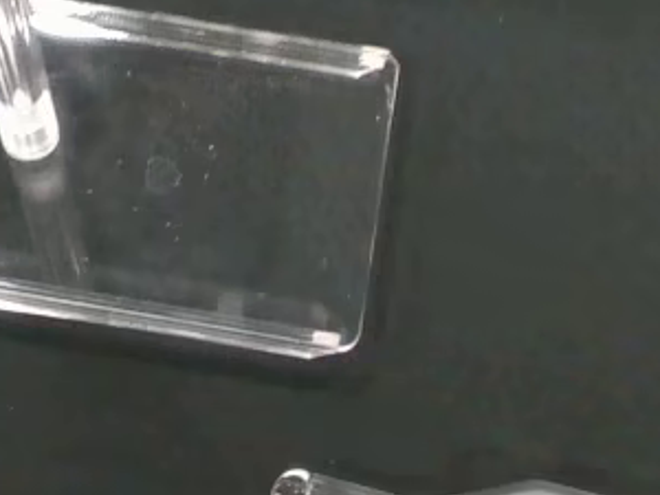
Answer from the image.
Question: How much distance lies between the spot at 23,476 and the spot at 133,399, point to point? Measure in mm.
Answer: About 33 millimetres

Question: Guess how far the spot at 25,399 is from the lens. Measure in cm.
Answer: About 35 centimetres

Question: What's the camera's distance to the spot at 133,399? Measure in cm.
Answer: About 35 centimetres

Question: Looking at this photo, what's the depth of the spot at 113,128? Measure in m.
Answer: About 0.38 metres

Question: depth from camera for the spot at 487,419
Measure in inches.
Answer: About 14 inches

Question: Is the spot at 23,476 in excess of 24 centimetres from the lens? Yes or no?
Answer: Yes

